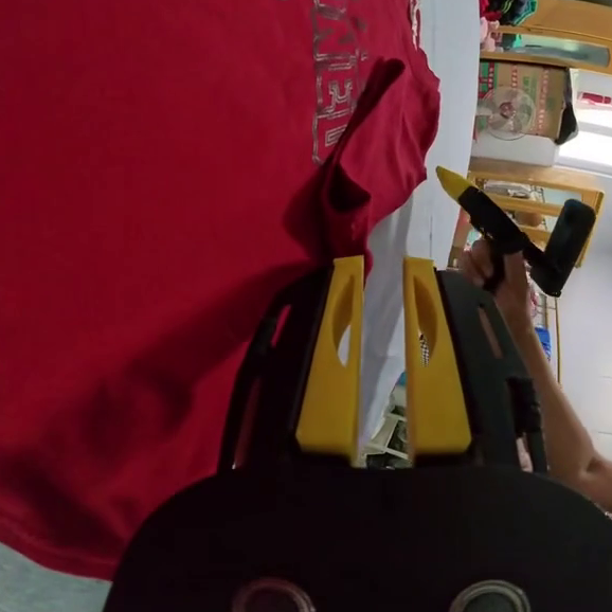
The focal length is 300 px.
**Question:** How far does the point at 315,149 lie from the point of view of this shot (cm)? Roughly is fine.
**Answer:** I'd estimate 14 centimetres.

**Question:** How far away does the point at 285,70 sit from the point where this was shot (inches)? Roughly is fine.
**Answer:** Roughly 4 inches.

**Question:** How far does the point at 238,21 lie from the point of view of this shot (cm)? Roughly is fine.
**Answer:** It's roughly 8 centimetres from the lens.

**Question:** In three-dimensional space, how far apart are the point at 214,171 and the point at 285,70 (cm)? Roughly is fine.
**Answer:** Roughly 6 centimetres in a straight line.

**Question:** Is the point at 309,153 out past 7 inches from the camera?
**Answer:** Nope

